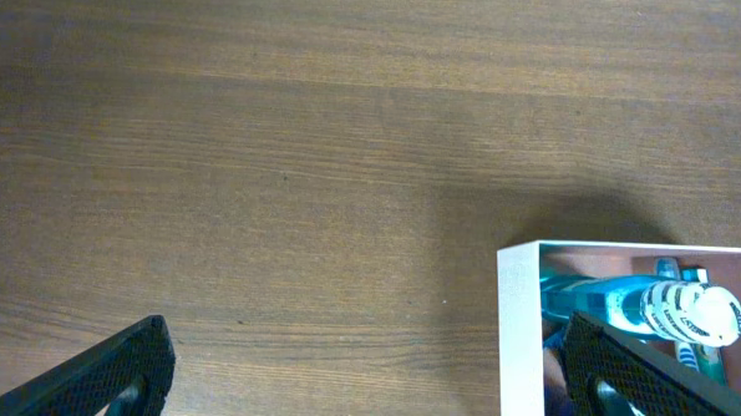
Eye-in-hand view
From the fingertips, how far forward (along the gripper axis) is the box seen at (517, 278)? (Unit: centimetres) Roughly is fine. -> about 19 centimetres
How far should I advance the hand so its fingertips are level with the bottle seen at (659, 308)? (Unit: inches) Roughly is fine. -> about 4 inches
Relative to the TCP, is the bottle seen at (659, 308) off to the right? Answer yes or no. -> yes
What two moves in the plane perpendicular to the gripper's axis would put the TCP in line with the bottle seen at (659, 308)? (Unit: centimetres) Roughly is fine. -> 16 centimetres right, then 9 centimetres down
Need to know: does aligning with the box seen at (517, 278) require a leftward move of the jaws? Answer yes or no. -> no
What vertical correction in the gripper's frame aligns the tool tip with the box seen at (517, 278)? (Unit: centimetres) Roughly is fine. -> 13 centimetres down
